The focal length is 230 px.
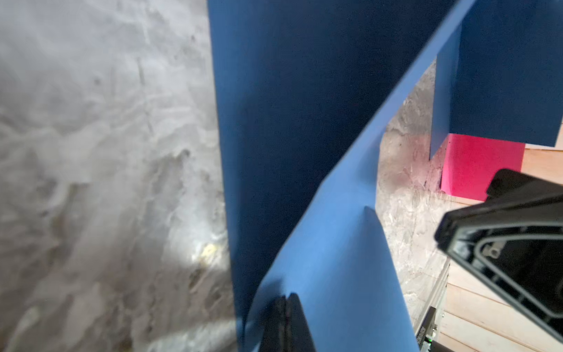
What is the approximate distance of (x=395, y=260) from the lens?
217mm

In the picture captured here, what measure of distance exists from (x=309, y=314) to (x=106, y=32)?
0.12 meters

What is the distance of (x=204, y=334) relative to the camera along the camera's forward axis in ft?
0.24

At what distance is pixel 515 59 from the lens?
0.24 meters

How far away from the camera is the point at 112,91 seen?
4.8 cm

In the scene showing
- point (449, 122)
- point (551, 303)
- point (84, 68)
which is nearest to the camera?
point (84, 68)

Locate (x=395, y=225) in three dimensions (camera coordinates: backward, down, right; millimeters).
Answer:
(-201, 40, 99)

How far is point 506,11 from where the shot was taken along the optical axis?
23.0 cm

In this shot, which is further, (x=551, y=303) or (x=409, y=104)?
(x=409, y=104)

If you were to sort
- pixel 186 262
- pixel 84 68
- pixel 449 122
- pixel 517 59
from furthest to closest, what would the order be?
pixel 449 122
pixel 517 59
pixel 186 262
pixel 84 68

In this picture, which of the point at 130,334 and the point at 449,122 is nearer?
the point at 130,334

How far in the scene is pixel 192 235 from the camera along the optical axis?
0.07 metres

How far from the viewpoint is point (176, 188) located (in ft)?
0.20

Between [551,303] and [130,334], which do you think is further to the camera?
[551,303]

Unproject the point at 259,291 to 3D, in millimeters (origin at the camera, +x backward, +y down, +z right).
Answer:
(-87, 39, -8)

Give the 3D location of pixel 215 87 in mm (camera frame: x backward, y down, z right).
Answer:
(-63, -22, -18)

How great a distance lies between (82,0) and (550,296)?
19.8 cm

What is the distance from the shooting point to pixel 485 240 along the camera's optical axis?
10.4 centimetres

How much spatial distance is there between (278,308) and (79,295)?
58 mm

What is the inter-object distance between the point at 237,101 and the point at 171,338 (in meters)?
0.06

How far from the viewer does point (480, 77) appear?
267 millimetres

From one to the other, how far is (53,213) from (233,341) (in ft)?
0.22

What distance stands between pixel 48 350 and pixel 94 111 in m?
0.04
